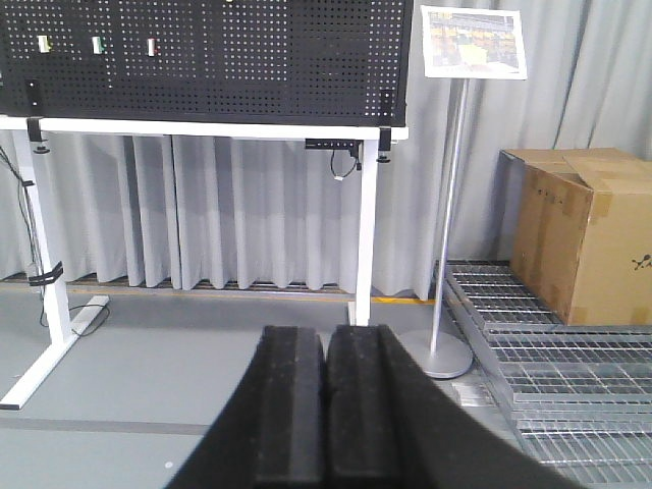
The range from the camera to the surface at (95, 156) is 2.1 metres.
The estimated distance from the sign stand @ (450, 204) to the cardboard box @ (581, 234) is 0.4 metres.
The surface at (61, 145) is more remote from the camera than the sign stand @ (450, 204) by 0.4 metres.
Relative to the camera, the surface at (549, 306) sits at a depth of 1.7 metres.
